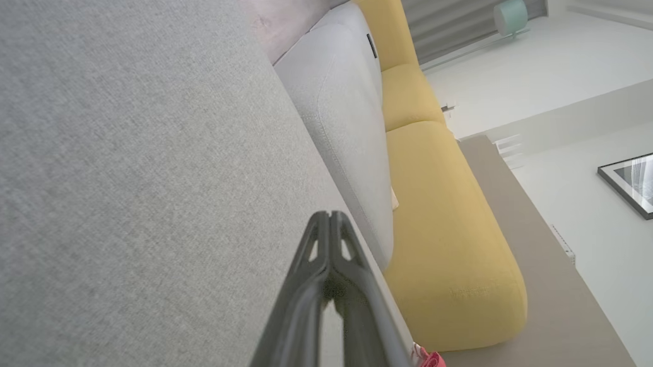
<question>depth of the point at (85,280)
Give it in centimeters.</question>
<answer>12.4 centimeters</answer>
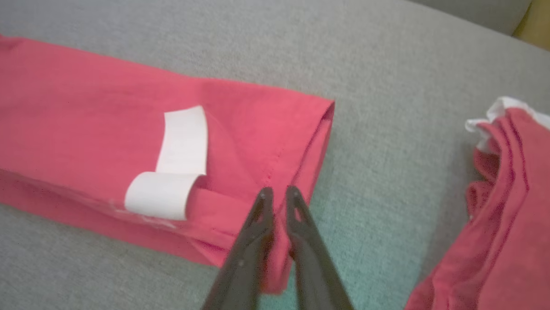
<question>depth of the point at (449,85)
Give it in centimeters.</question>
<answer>18.0 centimeters</answer>
